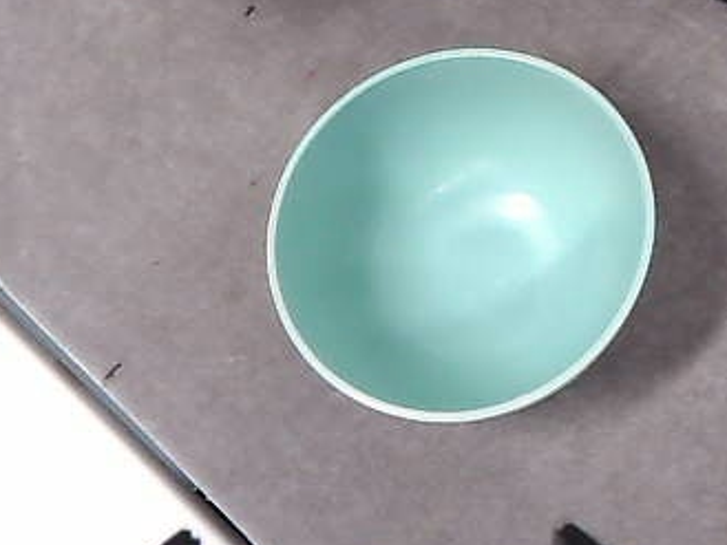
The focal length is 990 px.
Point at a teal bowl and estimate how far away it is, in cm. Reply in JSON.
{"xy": [458, 248], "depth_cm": 36.1}
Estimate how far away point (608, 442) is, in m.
0.328
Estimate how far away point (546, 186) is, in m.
0.351
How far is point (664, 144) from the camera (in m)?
0.350
